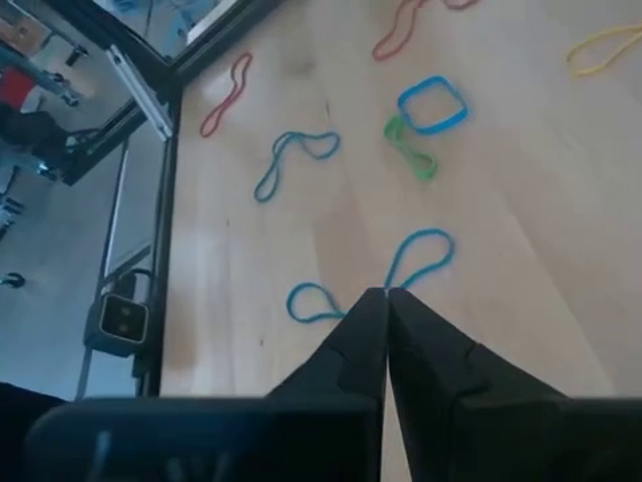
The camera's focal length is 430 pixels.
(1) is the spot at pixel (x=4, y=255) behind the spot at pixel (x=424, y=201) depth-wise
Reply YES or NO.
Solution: YES
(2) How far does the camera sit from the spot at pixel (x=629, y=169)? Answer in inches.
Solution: about 9.0 in
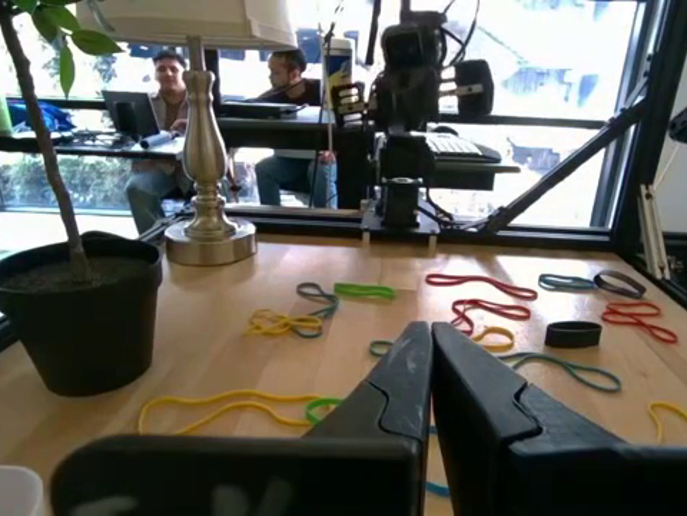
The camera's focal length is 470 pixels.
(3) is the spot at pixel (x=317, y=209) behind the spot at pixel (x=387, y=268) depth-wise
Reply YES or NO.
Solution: YES
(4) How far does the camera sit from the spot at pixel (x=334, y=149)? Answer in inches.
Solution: about 41.6 in
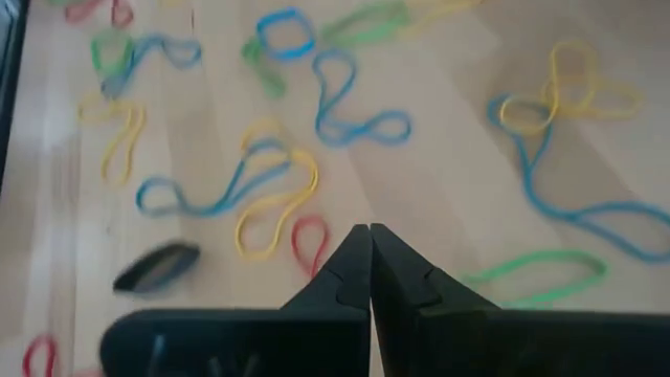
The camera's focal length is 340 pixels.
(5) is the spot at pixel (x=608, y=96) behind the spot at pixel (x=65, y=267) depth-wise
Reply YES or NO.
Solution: NO
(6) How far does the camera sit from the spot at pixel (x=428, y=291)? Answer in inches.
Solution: about 2.5 in
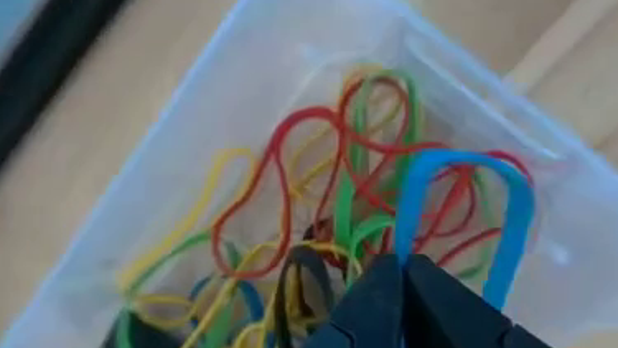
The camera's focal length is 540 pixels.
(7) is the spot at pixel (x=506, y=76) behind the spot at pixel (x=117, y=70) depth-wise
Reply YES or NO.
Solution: NO
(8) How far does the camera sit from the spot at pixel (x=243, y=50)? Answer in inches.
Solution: about 9.2 in
